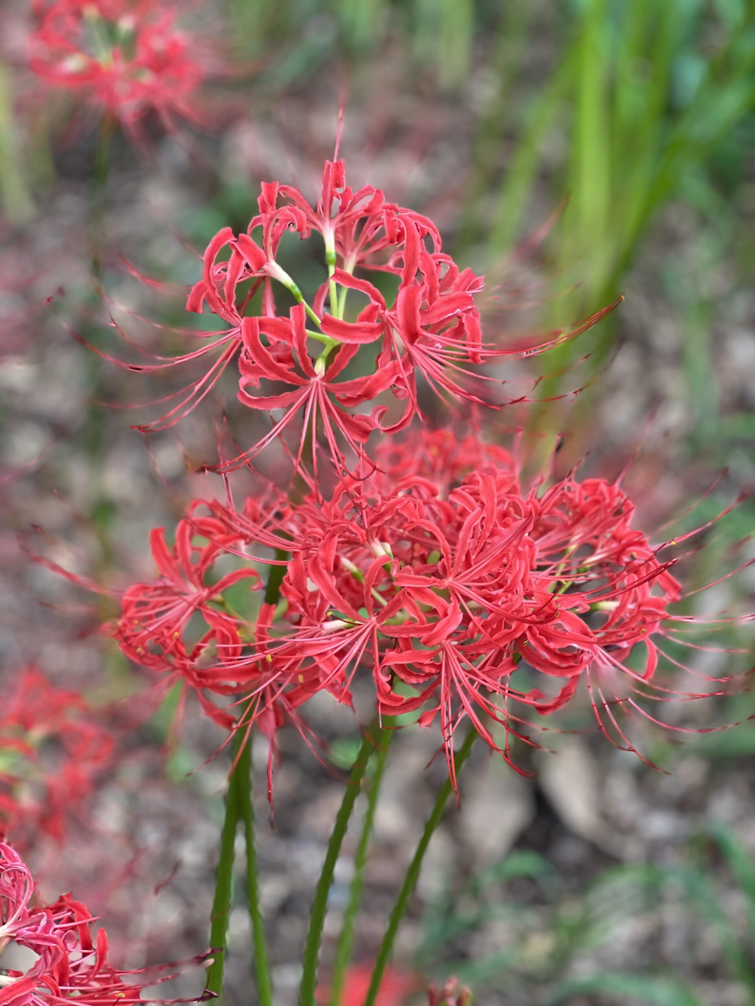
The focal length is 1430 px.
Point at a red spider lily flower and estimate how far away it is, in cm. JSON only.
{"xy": [323, 322], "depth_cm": 51.9}
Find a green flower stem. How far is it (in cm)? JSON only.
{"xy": [225, 879], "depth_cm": 57.5}
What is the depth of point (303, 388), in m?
0.541
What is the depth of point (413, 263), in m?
0.526
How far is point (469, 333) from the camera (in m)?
0.561
